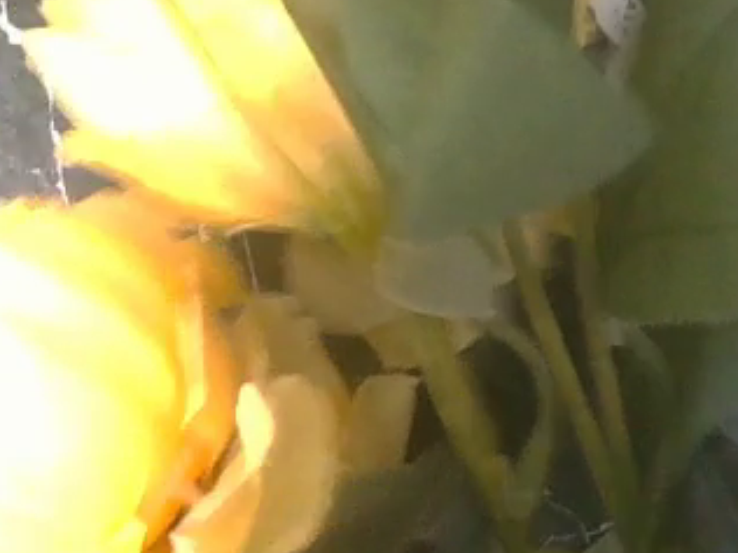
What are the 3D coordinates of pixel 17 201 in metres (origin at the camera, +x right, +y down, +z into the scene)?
(-0.047, -0.010, 0.154)

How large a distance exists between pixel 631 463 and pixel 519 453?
0.02 metres

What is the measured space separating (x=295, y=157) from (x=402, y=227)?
1.5cm

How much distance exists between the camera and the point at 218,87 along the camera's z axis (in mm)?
118

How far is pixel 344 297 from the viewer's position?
0.418 feet

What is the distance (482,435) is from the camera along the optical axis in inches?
5.16

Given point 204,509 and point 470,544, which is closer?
point 204,509

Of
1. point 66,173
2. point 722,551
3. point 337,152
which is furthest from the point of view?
point 66,173

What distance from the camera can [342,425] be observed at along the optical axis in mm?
117

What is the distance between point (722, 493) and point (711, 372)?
0.03 meters

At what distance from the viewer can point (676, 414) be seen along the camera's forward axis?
12.8cm

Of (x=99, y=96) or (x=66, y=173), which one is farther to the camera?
(x=66, y=173)

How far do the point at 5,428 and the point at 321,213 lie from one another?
39mm

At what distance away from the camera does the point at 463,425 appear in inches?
5.10

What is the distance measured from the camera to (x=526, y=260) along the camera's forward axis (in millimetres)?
124

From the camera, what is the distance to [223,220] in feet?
0.41

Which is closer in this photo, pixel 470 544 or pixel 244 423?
pixel 244 423

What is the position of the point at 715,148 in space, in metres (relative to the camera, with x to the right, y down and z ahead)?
(0.043, -0.016, 0.120)

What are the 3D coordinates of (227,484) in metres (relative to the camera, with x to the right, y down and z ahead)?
(-0.013, 0.020, 0.103)

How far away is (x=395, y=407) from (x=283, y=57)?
4.4 cm

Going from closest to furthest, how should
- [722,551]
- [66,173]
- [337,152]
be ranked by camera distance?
[722,551] < [337,152] < [66,173]

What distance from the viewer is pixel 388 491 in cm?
11.3
